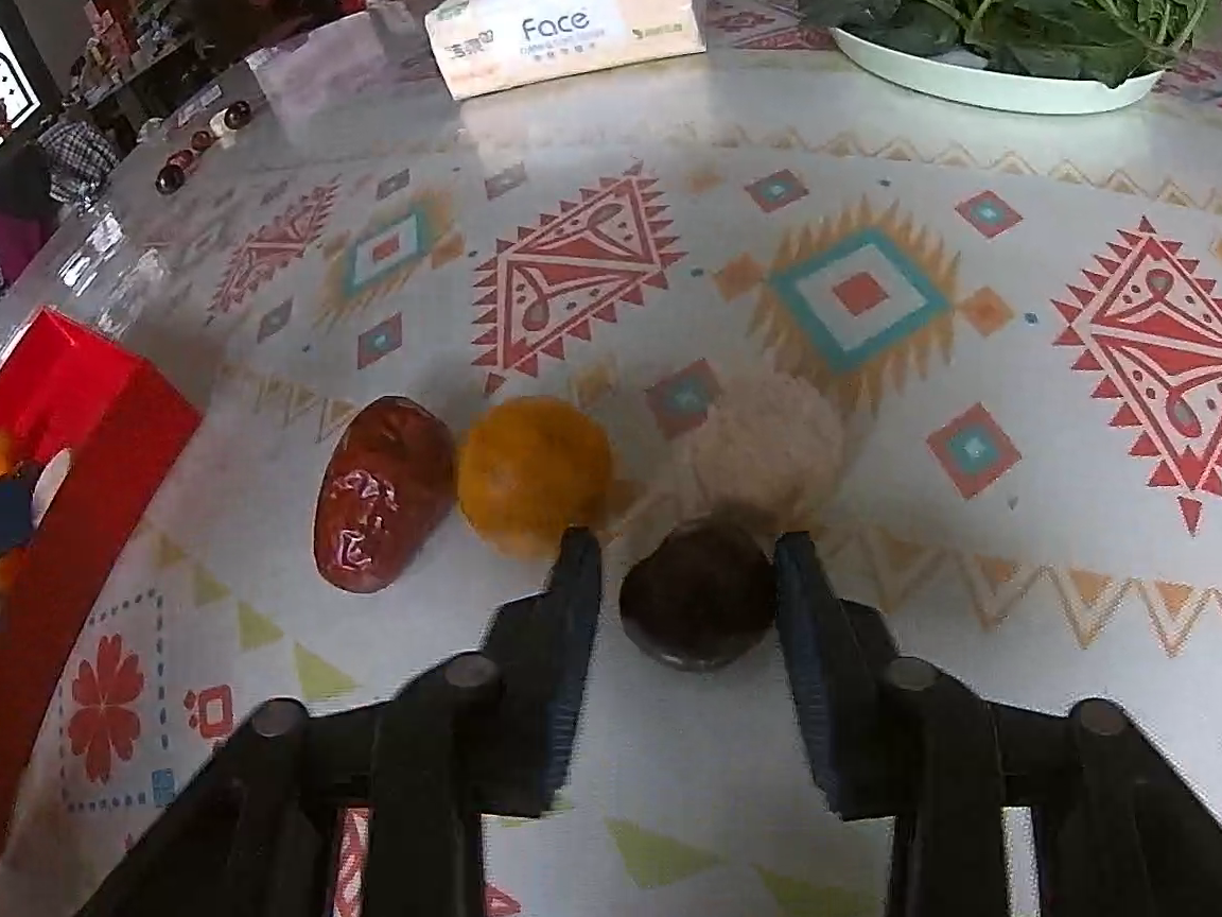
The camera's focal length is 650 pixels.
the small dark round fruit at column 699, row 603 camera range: 10.7 centimeters
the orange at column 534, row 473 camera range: 12.4 centimeters
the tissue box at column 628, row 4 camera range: 27.1 centimeters
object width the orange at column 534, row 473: 3.2 centimeters
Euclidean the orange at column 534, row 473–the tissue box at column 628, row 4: 24.5 centimeters
